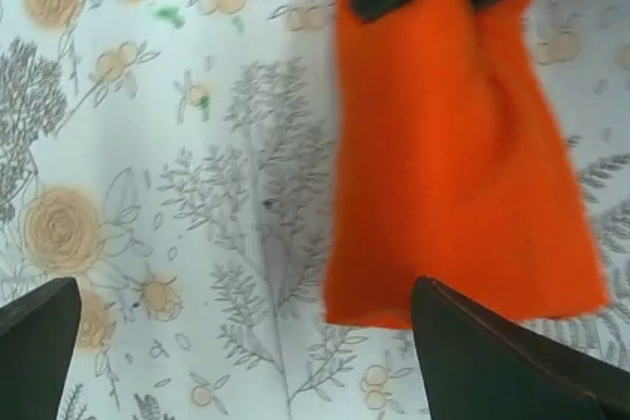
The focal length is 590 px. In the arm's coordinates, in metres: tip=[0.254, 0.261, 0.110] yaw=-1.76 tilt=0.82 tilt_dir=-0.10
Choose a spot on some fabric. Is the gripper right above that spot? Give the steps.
Fabric: pixel (450, 127)
Going straight down, the gripper lands at: (272, 247)
Offset right in the image ~ 0.056 m
Offset up in the image ~ 0.043 m
Image right, in the arm's axes = (cos(yaw), sin(yaw)) = (cos(-1.76), sin(-1.76)) = (-0.188, -0.982)
Image up, in the arm's axes = (-sin(yaw), cos(yaw)) = (0.982, -0.188)
Move = offset right * image right + offset up * image up = 0.056 * (-0.188, -0.982) + 0.043 * (0.982, -0.188) = (0.032, -0.063) m
Goal = tip + move = (0.254, 0.261) + (0.032, -0.063) = (0.286, 0.198) m
Length of the move = sqrt(0.032**2 + (-0.063)**2) = 0.071 m
Lined up (within 0.02 m)? 0.071 >= 0.02, so no
